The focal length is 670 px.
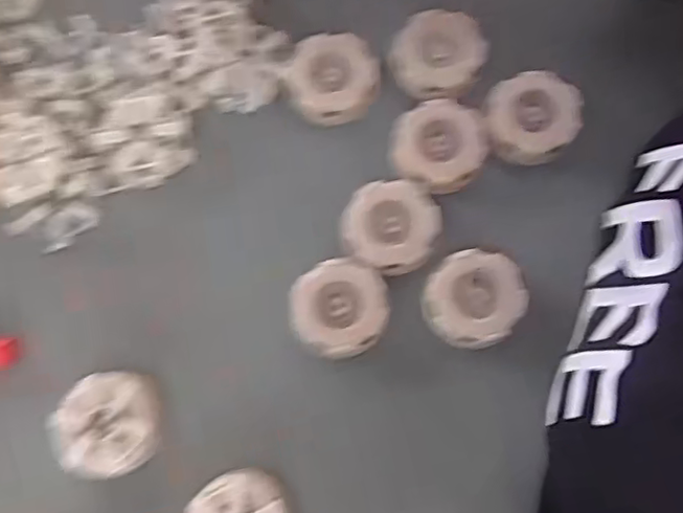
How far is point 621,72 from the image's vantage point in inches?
18.54

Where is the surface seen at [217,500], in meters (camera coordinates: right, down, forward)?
(-0.076, 0.149, 0.409)

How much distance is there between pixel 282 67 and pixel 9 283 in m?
0.240

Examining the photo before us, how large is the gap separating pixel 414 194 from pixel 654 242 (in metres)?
0.164

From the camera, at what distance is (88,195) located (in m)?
0.469

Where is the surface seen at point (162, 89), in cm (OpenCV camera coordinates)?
(-12.9, -12.0, 48.3)

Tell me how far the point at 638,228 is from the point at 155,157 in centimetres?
31.5

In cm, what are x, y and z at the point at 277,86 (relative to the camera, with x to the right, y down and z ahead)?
(-4.5, -12.1, 47.6)

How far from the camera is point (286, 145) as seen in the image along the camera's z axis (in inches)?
19.02

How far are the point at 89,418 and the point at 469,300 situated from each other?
25.4 centimetres

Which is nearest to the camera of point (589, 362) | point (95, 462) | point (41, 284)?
point (589, 362)

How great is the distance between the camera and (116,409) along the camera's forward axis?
42.5 centimetres

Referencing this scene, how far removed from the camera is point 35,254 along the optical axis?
0.458 metres

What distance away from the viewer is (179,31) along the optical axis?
0.486 metres

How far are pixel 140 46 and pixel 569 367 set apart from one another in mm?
370

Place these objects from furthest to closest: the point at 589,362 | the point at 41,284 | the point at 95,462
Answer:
the point at 41,284 → the point at 95,462 → the point at 589,362

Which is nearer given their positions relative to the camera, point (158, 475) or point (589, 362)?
point (589, 362)

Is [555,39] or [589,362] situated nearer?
[589,362]

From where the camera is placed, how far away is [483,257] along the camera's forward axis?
0.438m

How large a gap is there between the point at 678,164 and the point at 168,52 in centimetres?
34.3

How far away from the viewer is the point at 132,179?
0.472m

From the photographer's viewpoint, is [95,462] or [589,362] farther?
[95,462]

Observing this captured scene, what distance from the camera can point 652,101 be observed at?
1.529 feet
